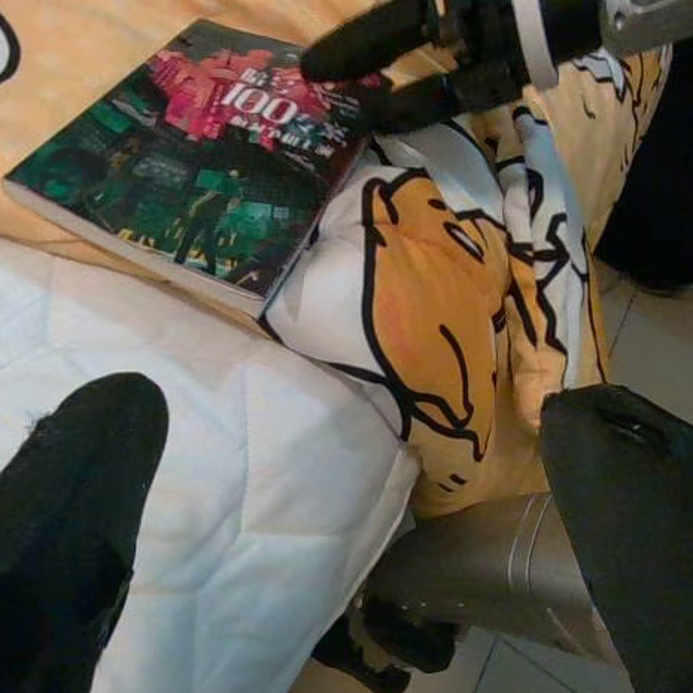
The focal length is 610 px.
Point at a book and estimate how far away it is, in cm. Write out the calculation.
Pixel: (200, 148)
Opposite edges: (109, 93), (324, 202)
Size in pixels = sqrt((324 - 109)^2 + (202 - 93)^2) = 241 px
Physical size ≈ 12.6 cm
Distance from the camera = focal length * physical size / size in pixels = 610 * 12.6 / 241 = 31.9 cm
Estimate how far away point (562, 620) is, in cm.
37.6
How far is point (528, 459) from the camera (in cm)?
40.3
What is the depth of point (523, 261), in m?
0.364
